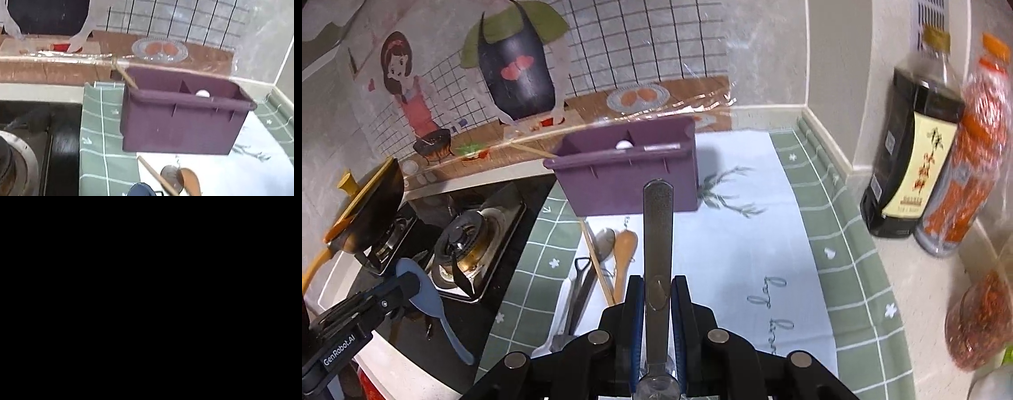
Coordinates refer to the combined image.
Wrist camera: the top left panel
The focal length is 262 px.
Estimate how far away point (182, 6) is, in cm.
46.0
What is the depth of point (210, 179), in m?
0.38
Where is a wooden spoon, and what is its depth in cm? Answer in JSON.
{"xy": [198, 194], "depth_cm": 35.2}
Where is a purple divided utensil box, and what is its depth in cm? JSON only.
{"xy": [183, 117], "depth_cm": 36.7}
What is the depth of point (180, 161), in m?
0.40
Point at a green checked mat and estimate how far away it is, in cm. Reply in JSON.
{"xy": [107, 189], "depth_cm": 31.8}
